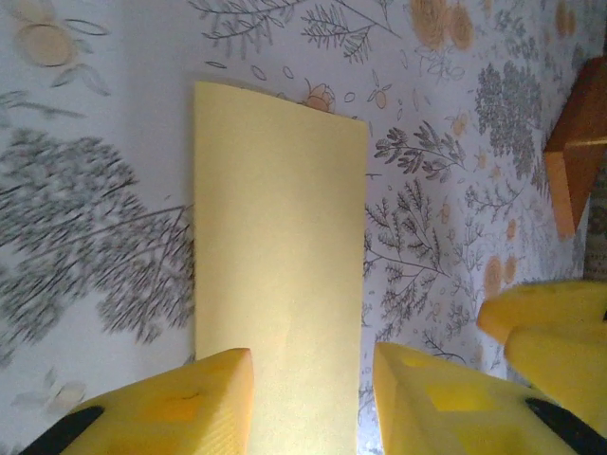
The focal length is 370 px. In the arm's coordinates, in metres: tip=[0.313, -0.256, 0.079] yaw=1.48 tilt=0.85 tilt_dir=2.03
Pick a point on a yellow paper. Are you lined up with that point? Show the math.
Yellow paper: at (279, 165)
Spot straight below the gripper: (199, 315)
Error right in the image ≈ 0.038 m
Error up in the image ≈ 0.058 m
Image right, in the arm's axes = (cos(yaw), sin(yaw)) = (cos(1.48), sin(1.48)) = (0.091, 0.996)
Image up, in the arm's axes = (-sin(yaw), cos(yaw)) = (-0.996, 0.091)
Move = error right × image right + error up × image up = 0.038 × (0.091, 0.996) + 0.058 × (-0.996, 0.091) = (-0.054, 0.043) m
Target = tip + move = (0.313, -0.256) + (-0.054, 0.043) = (0.259, -0.213) m
Length of the move = √((-0.054)² + 0.043²) = 0.069 m
Lined up (within 0.02 m)? 0.069 ≥ 0.02, so no
